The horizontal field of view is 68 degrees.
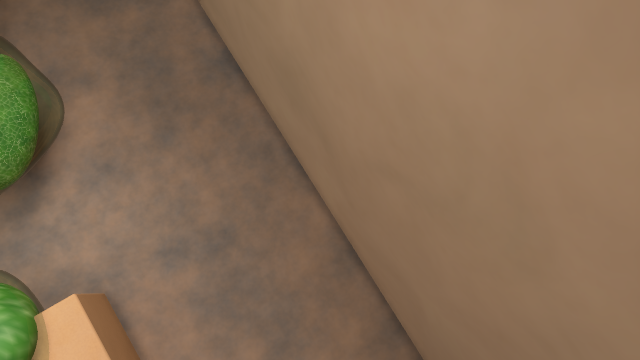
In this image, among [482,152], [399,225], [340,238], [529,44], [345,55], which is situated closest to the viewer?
[529,44]

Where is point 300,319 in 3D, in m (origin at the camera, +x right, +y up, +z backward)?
(-0.070, -0.499, -1.688)

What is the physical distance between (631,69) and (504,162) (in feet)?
0.836

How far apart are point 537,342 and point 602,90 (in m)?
0.570

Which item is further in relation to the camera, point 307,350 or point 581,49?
point 307,350

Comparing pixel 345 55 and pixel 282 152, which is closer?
pixel 345 55

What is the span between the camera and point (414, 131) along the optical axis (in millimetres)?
866

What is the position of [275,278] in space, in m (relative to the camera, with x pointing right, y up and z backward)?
(-0.161, -0.357, -1.709)

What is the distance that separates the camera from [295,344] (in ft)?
5.466

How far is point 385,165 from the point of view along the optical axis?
3.522 feet

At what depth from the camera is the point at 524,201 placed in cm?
68.1

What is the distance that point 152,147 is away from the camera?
1.759 meters

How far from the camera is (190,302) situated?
165.2 cm

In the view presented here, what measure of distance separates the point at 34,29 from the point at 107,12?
273 millimetres

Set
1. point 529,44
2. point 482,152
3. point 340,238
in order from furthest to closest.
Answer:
1. point 340,238
2. point 482,152
3. point 529,44

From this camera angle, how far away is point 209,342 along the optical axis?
5.349ft

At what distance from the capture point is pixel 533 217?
68.2cm

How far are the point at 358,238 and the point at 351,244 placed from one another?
0.476ft

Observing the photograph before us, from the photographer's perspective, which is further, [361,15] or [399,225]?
[399,225]

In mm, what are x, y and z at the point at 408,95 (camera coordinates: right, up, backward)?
(153, 146, -817)

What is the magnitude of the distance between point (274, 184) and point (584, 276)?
1264 millimetres

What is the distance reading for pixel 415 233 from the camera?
1129 millimetres

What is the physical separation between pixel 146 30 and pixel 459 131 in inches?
60.28
